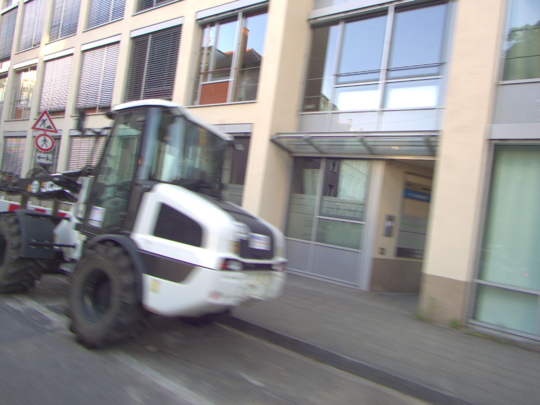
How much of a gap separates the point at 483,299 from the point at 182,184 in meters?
5.39

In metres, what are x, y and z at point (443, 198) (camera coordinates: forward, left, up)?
(5.67, -3.00, 0.07)

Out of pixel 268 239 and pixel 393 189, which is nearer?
pixel 268 239

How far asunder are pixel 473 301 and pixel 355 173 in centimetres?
358

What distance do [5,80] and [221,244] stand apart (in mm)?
22205

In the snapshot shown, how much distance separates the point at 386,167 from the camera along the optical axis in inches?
295

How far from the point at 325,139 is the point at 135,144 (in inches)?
208

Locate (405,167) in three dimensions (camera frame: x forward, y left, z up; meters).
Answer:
(7.68, -3.17, 0.79)

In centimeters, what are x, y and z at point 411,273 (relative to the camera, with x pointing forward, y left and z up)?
(782, -339, -164)

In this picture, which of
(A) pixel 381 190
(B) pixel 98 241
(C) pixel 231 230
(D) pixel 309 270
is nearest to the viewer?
(C) pixel 231 230

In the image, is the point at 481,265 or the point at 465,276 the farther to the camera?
the point at 481,265

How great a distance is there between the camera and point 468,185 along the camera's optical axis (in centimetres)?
546

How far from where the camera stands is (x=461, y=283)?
5.35m

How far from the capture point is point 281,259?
3.86m

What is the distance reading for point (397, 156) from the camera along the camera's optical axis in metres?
7.14

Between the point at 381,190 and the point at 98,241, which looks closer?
the point at 98,241

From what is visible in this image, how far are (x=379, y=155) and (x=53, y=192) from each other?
614 cm

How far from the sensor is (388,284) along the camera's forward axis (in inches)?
298

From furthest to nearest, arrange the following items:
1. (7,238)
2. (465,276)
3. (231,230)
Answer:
(465,276)
(7,238)
(231,230)

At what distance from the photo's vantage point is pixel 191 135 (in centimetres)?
419

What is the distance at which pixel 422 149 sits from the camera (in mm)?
7848

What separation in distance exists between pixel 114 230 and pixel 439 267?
5039 millimetres

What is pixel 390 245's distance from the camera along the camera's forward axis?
7.60 m
